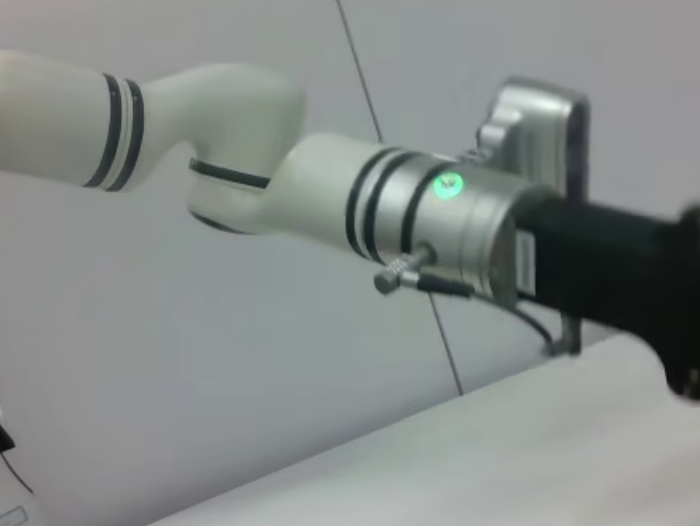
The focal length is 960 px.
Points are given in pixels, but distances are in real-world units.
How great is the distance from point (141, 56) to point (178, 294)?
0.21m

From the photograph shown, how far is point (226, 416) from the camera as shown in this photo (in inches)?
34.39

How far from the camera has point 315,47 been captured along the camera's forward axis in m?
0.90

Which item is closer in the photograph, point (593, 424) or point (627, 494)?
point (627, 494)

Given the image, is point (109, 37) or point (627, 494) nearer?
point (627, 494)

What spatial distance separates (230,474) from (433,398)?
0.680ft

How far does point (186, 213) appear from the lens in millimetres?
864

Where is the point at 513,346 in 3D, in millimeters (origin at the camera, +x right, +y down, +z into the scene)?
(160, 81, 952)

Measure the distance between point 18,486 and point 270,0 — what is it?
1.09m

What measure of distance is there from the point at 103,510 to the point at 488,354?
0.39 metres

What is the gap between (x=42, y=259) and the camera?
0.83 m

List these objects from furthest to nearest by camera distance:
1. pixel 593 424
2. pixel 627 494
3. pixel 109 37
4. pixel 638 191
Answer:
pixel 638 191, pixel 109 37, pixel 593 424, pixel 627 494

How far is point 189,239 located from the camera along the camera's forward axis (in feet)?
2.84

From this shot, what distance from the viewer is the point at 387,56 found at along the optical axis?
3.018ft

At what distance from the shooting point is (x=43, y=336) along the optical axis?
831 mm

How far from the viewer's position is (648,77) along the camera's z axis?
3.260 ft

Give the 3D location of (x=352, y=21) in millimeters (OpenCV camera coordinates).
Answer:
(2, -224, 911)

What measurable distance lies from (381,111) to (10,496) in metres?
1.09

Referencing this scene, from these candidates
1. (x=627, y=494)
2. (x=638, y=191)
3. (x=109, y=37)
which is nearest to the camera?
(x=627, y=494)

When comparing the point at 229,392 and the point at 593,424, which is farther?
the point at 229,392

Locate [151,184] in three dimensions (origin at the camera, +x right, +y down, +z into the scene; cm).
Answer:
(-17.6, -6.9, 85.5)

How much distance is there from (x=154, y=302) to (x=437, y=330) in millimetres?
271

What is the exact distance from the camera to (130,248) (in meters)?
0.85
